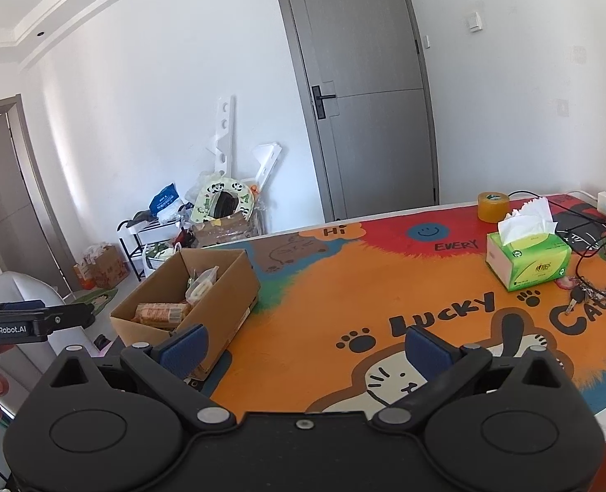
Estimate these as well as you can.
Give me the depth of the spot at pixel 275,36. I need it in m. Format: JSON
Answer: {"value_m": 1.69}
Give me the depth of the spot at pixel 451,157. I need it in m. Format: JSON
Answer: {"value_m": 1.70}
Give me the depth of the spot at pixel 404,191. I need it in m. Format: JSON
Answer: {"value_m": 2.13}
Give me the depth of the spot at pixel 455,430. I need it in m. Format: JSON
Answer: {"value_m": 0.05}
Give me the depth of the spot at pixel 183,136. I need it in m. Format: JSON
Answer: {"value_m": 2.00}
Give me the depth of the spot at pixel 320,92. I need it in m. Format: JSON
Answer: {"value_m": 1.85}
I need the actual distance from the spot at pixel 320,92 to the spot at pixel 455,430, not the on-screen one. I need it in m. Format: JSON
Answer: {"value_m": 2.09}
